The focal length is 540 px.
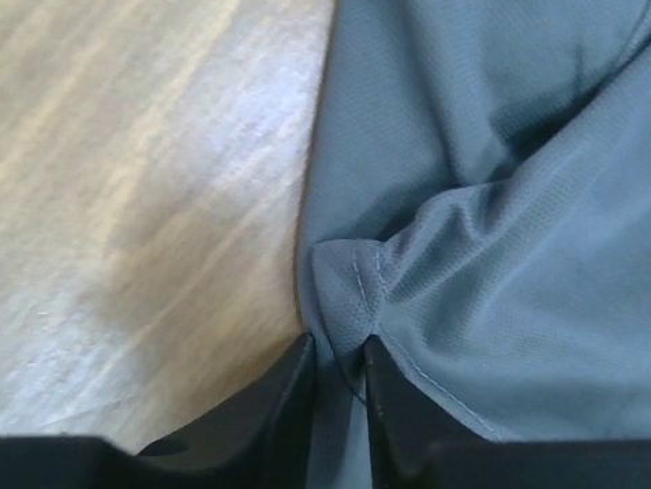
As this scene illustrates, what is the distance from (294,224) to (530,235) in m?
0.07

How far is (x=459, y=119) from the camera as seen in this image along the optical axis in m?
0.15

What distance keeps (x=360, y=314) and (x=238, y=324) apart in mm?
34

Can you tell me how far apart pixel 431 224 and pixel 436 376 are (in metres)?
0.04

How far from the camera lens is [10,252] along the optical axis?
0.438 feet

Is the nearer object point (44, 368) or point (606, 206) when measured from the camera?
point (44, 368)

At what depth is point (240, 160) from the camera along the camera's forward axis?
147 millimetres

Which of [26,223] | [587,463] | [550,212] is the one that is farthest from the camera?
[550,212]

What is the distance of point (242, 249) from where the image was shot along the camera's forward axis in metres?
0.15

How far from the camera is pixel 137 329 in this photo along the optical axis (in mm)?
142

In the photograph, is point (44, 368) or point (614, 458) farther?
point (44, 368)

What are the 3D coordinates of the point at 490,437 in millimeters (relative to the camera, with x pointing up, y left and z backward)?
(-61, -52, -161)

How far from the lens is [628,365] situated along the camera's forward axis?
17.4 cm

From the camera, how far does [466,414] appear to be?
15.8 cm

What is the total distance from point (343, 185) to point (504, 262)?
5.2cm

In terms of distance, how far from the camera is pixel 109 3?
0.450 feet

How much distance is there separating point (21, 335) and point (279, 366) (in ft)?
0.22

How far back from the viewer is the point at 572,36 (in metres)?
0.16

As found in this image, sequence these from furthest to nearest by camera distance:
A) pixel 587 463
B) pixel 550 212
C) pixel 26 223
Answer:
1. pixel 550 212
2. pixel 26 223
3. pixel 587 463

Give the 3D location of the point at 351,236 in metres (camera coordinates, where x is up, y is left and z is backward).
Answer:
(0.002, -0.008, -0.152)

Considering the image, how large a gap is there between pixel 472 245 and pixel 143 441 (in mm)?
105

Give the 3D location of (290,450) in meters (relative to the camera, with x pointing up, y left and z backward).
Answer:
(-0.035, 0.006, -0.091)
